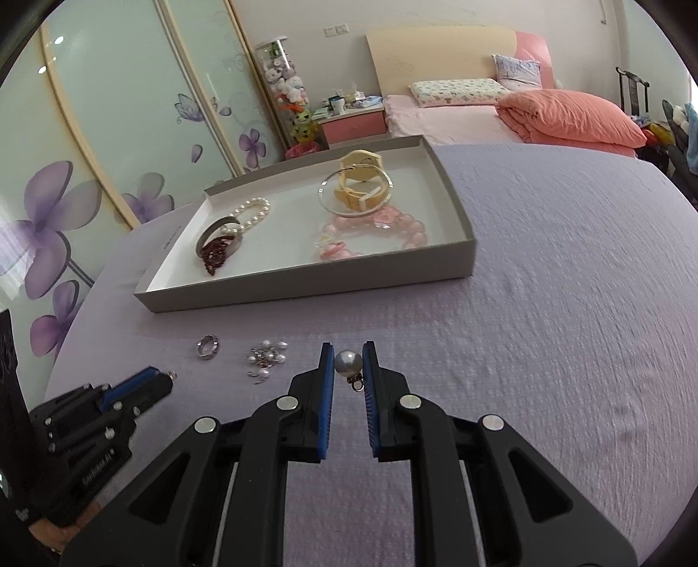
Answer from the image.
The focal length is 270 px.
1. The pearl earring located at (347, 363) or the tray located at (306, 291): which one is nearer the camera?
The pearl earring is closer.
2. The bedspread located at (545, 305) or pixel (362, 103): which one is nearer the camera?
The bedspread located at (545, 305) is closer.
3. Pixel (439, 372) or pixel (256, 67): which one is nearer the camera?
Pixel (439, 372) is closer.
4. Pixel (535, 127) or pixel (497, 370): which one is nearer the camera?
Pixel (497, 370) is closer.
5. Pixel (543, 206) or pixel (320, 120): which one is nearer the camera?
Pixel (543, 206) is closer.
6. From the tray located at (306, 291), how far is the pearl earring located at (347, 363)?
My estimate is 0.092 metres.
